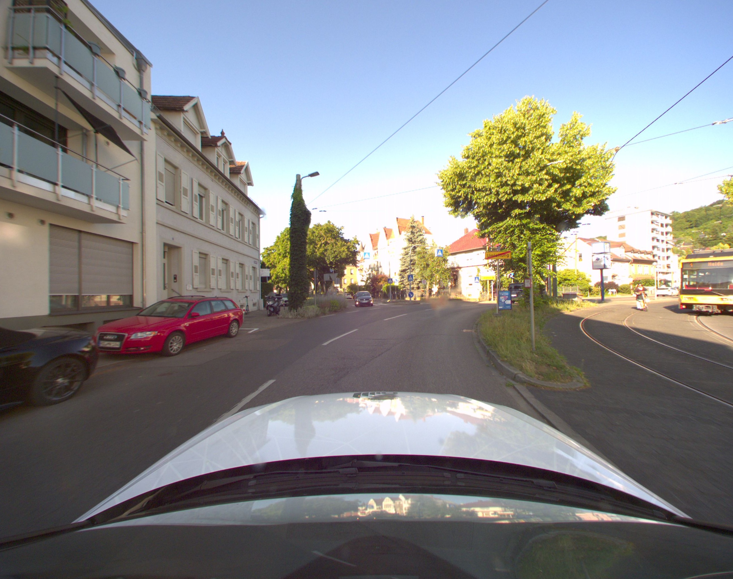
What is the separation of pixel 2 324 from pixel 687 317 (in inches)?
878

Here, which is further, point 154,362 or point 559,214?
point 559,214

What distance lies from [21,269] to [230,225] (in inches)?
486

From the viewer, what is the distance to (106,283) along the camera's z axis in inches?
356

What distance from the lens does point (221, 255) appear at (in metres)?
16.7

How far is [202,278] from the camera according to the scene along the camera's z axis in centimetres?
1480

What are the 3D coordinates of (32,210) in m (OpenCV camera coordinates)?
(-8.44, -1.91, 6.83)

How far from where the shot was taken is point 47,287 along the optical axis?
23.3 feet

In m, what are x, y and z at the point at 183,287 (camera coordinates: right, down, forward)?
(-8.83, -0.02, 12.90)

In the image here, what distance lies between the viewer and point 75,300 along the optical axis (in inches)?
315

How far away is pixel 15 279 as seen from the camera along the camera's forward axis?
6.45 meters

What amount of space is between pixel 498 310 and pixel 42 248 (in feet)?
51.0

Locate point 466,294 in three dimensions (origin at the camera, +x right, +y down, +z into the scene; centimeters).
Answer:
(1426, 100, 4139)

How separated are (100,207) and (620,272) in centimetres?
7824

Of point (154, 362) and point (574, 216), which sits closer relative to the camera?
point (154, 362)

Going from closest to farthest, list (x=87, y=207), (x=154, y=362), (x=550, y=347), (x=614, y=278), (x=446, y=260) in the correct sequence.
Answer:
1. (x=154, y=362)
2. (x=550, y=347)
3. (x=87, y=207)
4. (x=446, y=260)
5. (x=614, y=278)

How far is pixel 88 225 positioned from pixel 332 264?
30.3 m

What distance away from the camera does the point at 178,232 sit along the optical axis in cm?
1256

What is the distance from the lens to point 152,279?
35.3ft

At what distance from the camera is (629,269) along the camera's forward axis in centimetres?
5980

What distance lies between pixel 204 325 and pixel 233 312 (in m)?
1.59

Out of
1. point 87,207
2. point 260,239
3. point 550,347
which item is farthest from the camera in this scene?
point 260,239

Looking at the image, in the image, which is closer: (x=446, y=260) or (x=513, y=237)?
(x=513, y=237)
